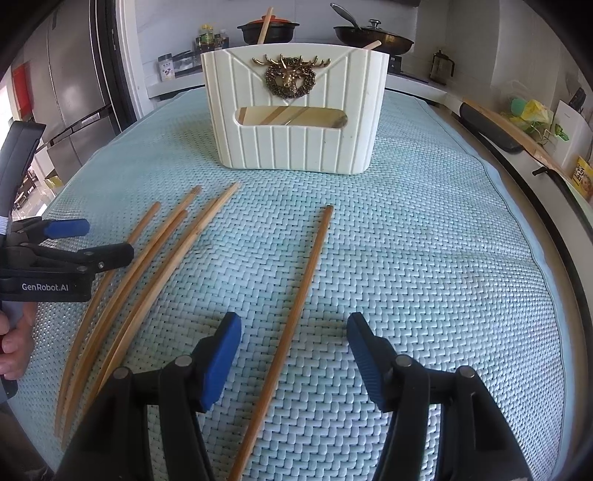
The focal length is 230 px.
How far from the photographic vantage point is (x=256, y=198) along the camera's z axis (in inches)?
7.36

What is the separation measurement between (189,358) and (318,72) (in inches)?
7.71

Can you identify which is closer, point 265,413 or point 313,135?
point 265,413

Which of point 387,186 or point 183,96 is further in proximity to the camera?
point 183,96

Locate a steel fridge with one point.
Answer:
(78, 81)

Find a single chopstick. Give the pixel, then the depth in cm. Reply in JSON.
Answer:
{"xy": [300, 298], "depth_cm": 12.9}

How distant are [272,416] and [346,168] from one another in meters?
0.206

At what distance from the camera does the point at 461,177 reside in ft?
0.758

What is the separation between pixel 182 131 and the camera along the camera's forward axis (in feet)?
1.000

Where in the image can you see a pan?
(374, 36)

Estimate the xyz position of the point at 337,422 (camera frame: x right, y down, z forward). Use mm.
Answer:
(23, 84, 91)

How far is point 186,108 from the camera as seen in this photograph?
0.394 meters

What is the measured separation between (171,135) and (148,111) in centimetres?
56.5

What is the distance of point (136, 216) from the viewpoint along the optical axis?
0.598ft

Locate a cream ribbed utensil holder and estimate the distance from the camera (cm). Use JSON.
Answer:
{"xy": [297, 122], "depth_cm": 17.0}

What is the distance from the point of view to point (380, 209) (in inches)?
7.11

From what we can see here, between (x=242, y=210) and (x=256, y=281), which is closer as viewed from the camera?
(x=256, y=281)

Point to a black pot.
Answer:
(271,32)

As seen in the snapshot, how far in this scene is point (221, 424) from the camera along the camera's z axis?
0.089 m

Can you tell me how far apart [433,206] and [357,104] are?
119mm

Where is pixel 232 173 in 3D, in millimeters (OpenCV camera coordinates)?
(-61, -84, 216)

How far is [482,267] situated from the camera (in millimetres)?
142
